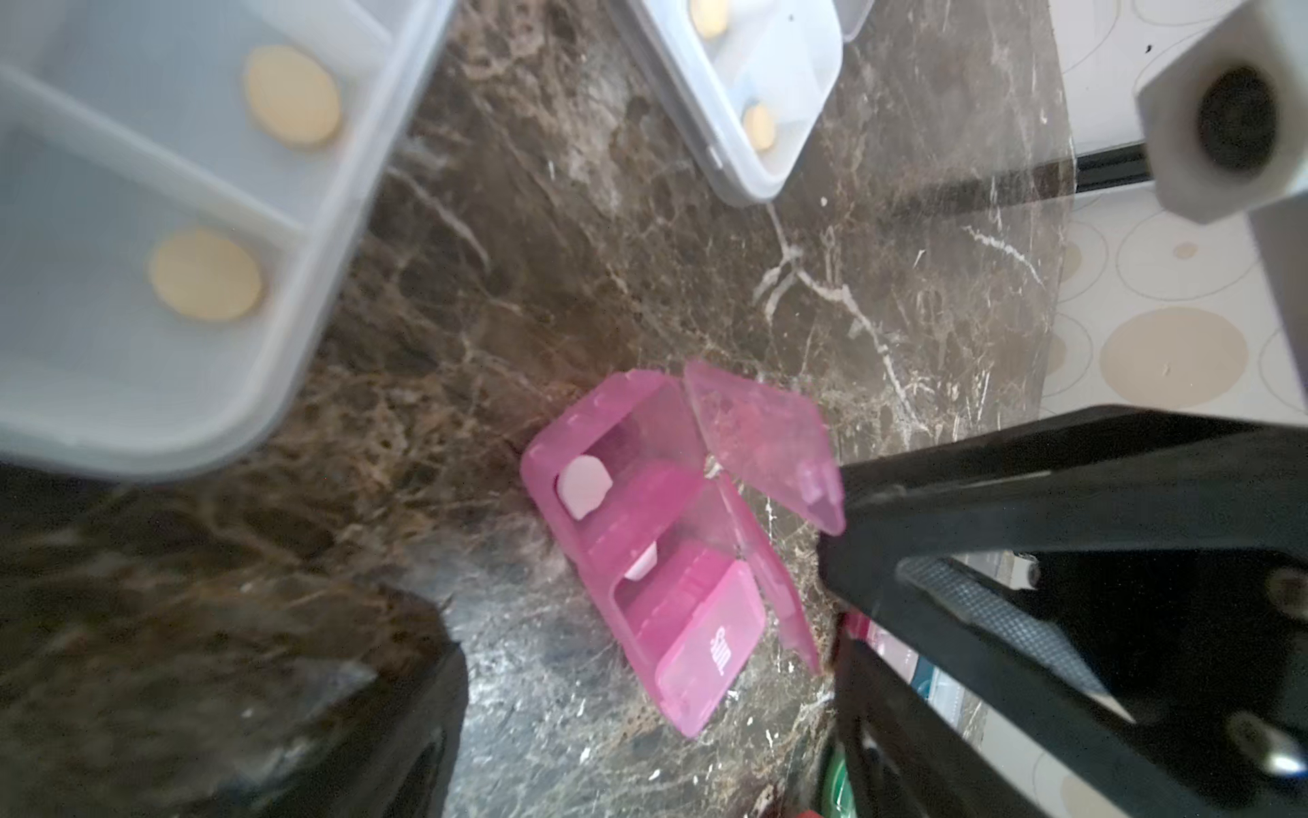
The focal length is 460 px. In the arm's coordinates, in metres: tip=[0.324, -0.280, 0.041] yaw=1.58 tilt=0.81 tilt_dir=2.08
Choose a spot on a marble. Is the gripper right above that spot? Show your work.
Marble: pixel (215, 606)
Going straight down, the gripper lands at: (568, 609)
Error right in the image ≈ -0.064 m
Error up in the image ≈ 0.024 m
Image right, in the arm's axes = (cos(yaw), sin(yaw)) = (cos(1.58), sin(1.58)) = (-0.009, 1.000)
Image up, in the arm's axes = (-sin(yaw), cos(yaw)) = (-1.000, -0.009)
Move = error right × image right + error up × image up = -0.064 × (-0.009, 1.000) + 0.024 × (-1.000, -0.009) = (-0.023, -0.064) m
Target = tip + move = (0.324, -0.280) + (-0.023, -0.064) = (0.301, -0.344) m
Length of the move = √((-0.023)² + (-0.064)²) = 0.068 m
Lined up (within 0.02 m)? 0.068 ≥ 0.02, so no
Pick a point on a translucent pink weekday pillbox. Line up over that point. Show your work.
Translucent pink weekday pillbox: pixel (687, 620)
Going straight down, the gripper lands at: (568, 609)
Error right in the image ≈ 0.021 m
Error up in the image ≈ -0.002 m
Image right, in the arm's axes = (cos(yaw), sin(yaw)) = (cos(1.58), sin(1.58)) = (-0.009, 1.000)
Image up, in the arm's axes = (-sin(yaw), cos(yaw)) = (-1.000, -0.009)
Move = error right × image right + error up × image up = 0.021 × (-0.009, 1.000) + (-0.002) × (-1.000, -0.009) = (0.002, 0.021) m
Target = tip + move = (0.324, -0.280) + (0.002, 0.021) = (0.326, -0.259) m
Length of the move = √(0.002² + 0.021²) = 0.021 m
Lined up to begin with (within 0.02 m)? 0.021 ≥ 0.02, so no
